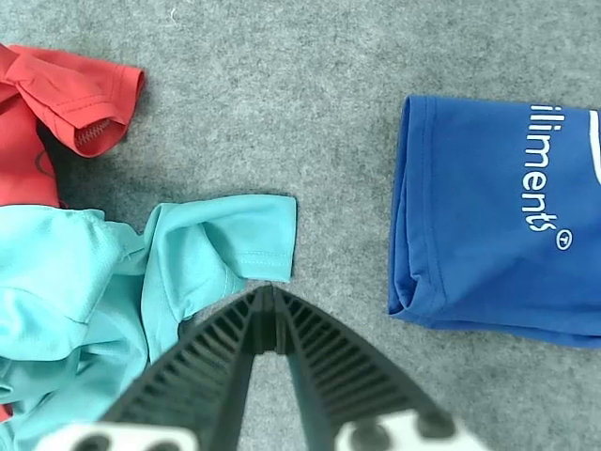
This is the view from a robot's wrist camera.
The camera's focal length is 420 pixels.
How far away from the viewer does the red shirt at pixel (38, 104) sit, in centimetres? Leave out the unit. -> 23.4
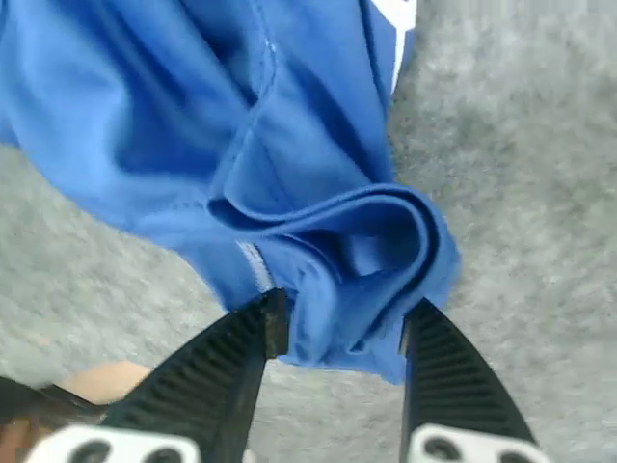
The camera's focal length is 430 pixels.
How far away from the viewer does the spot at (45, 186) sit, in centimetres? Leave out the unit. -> 17.5
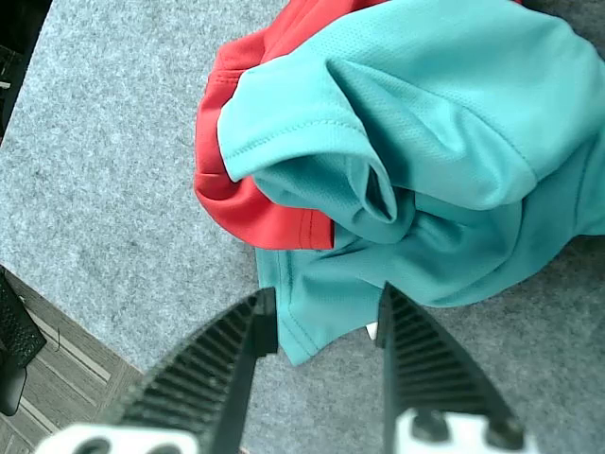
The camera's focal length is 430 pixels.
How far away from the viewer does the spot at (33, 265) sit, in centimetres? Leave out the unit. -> 33.9
